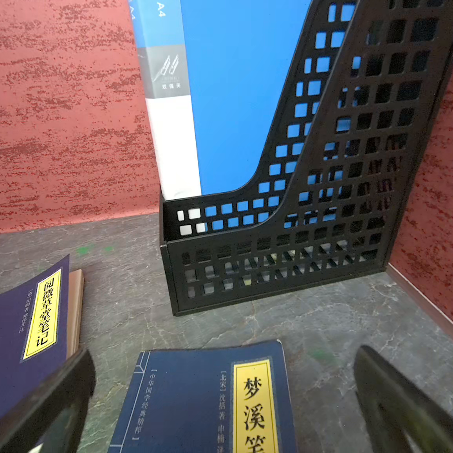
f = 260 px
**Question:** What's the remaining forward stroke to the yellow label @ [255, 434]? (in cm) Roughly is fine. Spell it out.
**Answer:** Four centimetres.

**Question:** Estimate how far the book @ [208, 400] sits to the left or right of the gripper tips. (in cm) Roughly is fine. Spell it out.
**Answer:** Left: one centimetre.

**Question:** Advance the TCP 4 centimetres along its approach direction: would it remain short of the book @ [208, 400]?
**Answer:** Yes.

